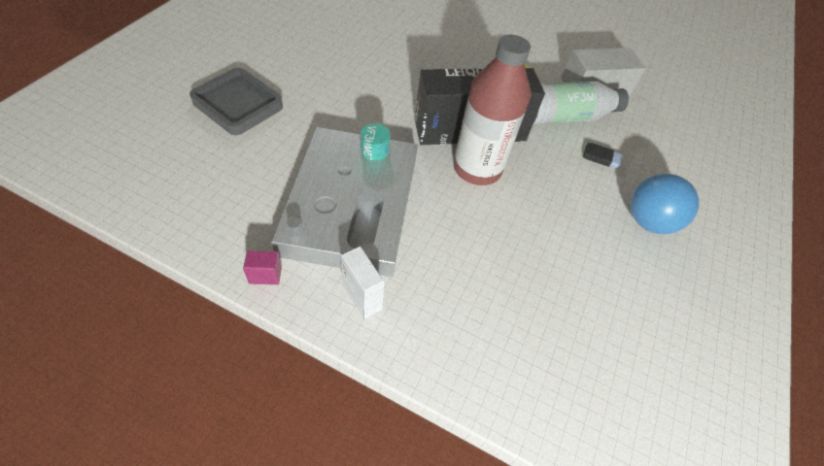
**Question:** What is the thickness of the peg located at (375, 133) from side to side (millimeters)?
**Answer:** 32

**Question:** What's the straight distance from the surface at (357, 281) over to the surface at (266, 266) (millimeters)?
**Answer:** 90

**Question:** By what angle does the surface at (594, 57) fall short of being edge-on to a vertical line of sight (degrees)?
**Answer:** 90

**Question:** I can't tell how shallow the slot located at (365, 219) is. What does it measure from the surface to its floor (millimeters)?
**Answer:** 26

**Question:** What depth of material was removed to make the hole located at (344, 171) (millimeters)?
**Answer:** 4

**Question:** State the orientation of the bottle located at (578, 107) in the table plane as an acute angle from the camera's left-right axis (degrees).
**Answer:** 10

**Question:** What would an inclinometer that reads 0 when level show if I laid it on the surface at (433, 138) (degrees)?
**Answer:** 90

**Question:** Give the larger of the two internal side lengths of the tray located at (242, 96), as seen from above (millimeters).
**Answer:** 77

